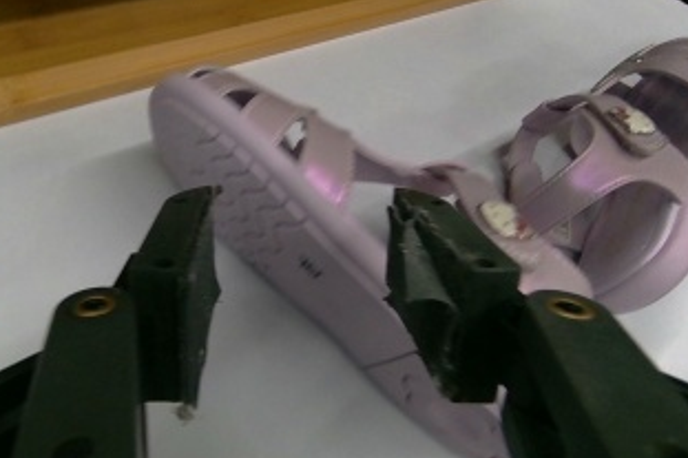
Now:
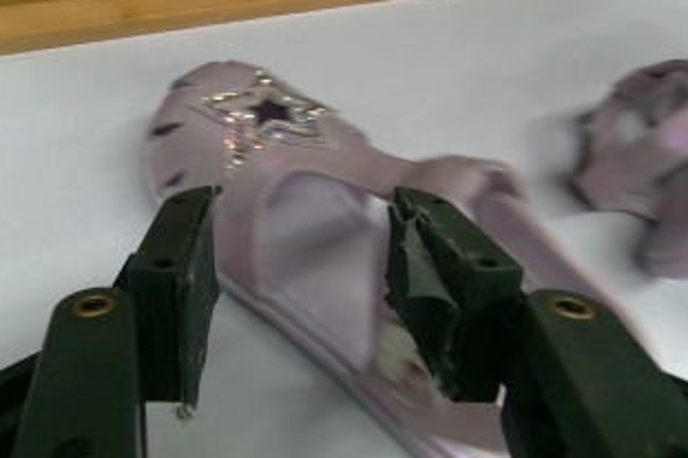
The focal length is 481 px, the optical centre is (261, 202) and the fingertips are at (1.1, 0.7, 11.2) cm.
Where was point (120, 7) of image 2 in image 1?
[10, 92]
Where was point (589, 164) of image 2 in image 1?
[512, 199]
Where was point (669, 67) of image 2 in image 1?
[570, 101]
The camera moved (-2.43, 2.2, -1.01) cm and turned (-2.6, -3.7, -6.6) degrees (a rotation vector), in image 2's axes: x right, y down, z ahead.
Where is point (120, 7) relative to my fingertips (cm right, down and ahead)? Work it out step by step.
Same point in image 1: (10, 92)
Lens distortion: small
With the camera's turn undone = (10, 92) rotated by (2.6, 3.7, 6.6) degrees = (60, 46)
Disparity in x = 60 - 120 = -60 px
Pixels from centre = 60 - 261 = -201 px
Depth = (focal length * move right - pixels from centre * move ahead) / disparity = (481 * (-2.43) - (-201) * (-1.01)) / (-60) = (-1168.83 - 203.01) / (-60) = -1371.84 / (-60) = 22.9 cm
Right of the camera = (x - centre x) * depth / focal length = (120 - 261) * 22.9 / 481 = -6.7 cm
Down from the camera = (y - centre y) * depth / focal length = (7 - 202) * 22.9 / 481 = -9.3 cm
From the fingertips = (right, down, depth) - fingertips = (-6.7, -9.3, 22.9) - (1.1, 0.7, 11.2) = (-7.8, -10.0, 11.7) cm
Between the fingers? no
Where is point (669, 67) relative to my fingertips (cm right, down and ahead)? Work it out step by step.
Same point in image 1: (570, 101)
Lens distortion: small
With the camera's turn undone = (570, 101) rotated by (2.6, 3.7, 6.6) degrees = (631, 113)
Disparity in y = 113 - 67 = 46 px
Pixels from centre = 113 - 202 = -89 px
Depth = (focal length * move down - pixels from centre * move ahead) / disparity = (481 * 2.2 - (-89) * (-1.01)) / 46 = (1058.2 - 89.89) / 46 = 968.31 / 46 = 21.1 cm
Right of the camera ~ 18.1 cm
Down from the camera ~ -6.0 cm
From the fingertips = (right, down, depth) - fingertips = (18.1, -6.0, 21.1) - (1.1, 0.7, 11.2) = (17.0, -6.7, 9.9) cm
Between the fingers? no
